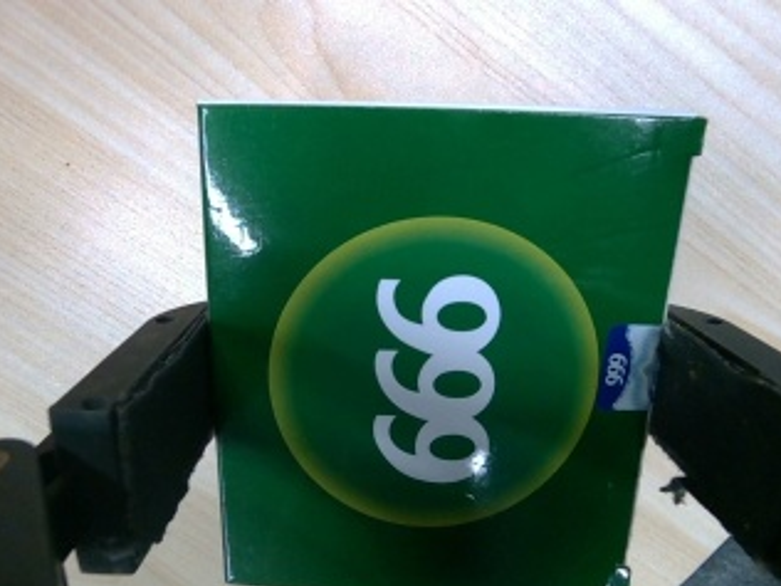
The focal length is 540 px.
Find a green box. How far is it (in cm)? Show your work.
Position in the image: (441, 241)
Edges: (214, 345), (617, 352)
Size in the image = √((617 - 214)² + (352 - 345)²) = 403 px
Actual size ≈ 6.4 cm
Depth = focal length × actual size / size in the image = 540 × 6.4 / 403 = 8.6 cm
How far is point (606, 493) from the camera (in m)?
0.090
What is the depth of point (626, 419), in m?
0.087
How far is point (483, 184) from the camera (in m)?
0.078
